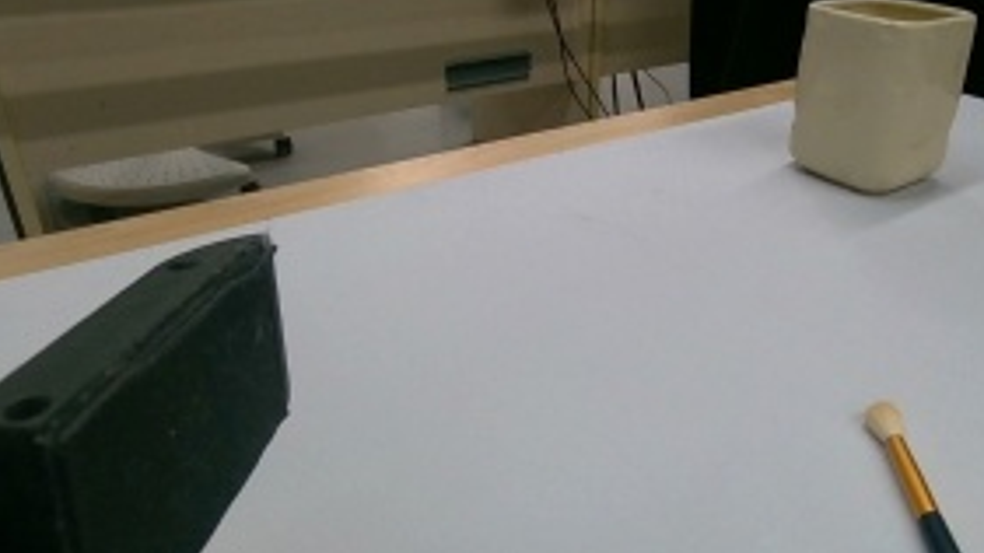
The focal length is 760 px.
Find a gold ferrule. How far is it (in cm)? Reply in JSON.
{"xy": [919, 502], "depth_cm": 23.8}
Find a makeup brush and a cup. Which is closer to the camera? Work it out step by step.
Makeup brush: pixel (884, 418), depth ≈ 27.2 cm
Cup: pixel (884, 50), depth ≈ 43.4 cm
Comparison: 27.2 < 43.4
Closer: makeup brush
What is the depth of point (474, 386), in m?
0.297
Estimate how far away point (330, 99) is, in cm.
149.7
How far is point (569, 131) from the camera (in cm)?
61.1
